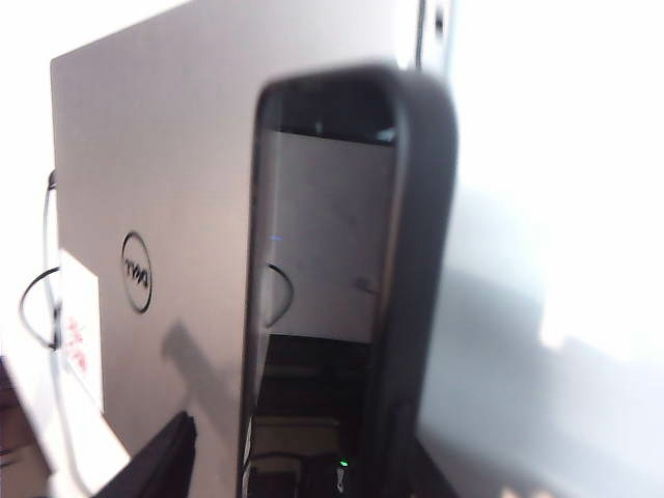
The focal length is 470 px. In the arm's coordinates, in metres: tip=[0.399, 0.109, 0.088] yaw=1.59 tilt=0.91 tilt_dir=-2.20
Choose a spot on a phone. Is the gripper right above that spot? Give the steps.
Phone: at (332, 260)
Spot straight below the gripper: (383, 397)
Error right in the picture ≈ -0.019 m
Error up in the picture ≈ 0.032 m
Picture right, in the arm's axes = (cos(yaw), sin(yaw)) = (cos(1.59), sin(1.59)) = (-0.019, 1.000)
Picture up, in the arm's axes = (-sin(yaw), cos(yaw)) = (-1.000, -0.019)
Move = error right · picture right + error up · picture up = -0.019 · (-0.019, 1.000) + 0.032 · (-1.000, -0.019) = (-0.032, -0.020) m
New position = tip + move = (0.399, 0.109) + (-0.032, -0.020) = (0.367, 0.089) m
Distance to move = √((-0.032)² + (-0.020)²) = 0.038 m
Lined up (within 0.02 m)? 0.038 ≥ 0.02, so no
